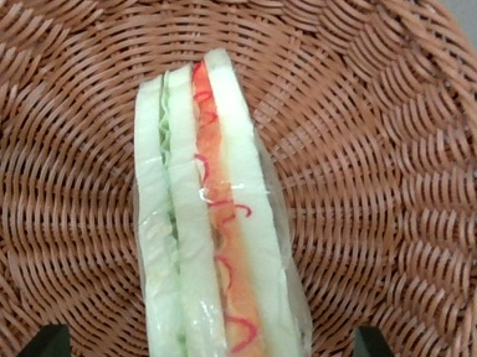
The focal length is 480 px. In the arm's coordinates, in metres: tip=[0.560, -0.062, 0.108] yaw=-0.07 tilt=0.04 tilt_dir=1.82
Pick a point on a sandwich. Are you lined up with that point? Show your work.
Sandwich: pixel (211, 248)
Going straight down, the gripper lands at: (216, 333)
Error right in the picture: about -0.001 m
Error up in the picture: about 0.029 m
Picture right, in the arm's axes = (cos(yaw), sin(yaw)) = (cos(-0.07), sin(-0.07)) = (0.998, -0.070)
Picture up, in the arm's axes = (-sin(yaw), cos(yaw)) = (0.070, 0.998)
Move = error right * picture right + error up * picture up = -0.001 * (0.998, -0.070) + 0.029 * (0.070, 0.998) = (0.001, 0.029) m
Goal = tip + move = (0.560, -0.062) + (0.001, 0.029) = (0.561, -0.033) m
Length of the move = sqrt(0.001^2 + 0.029^2) = 0.029 m
Lined up (within 0.02 m)? 0.029 >= 0.02, so no
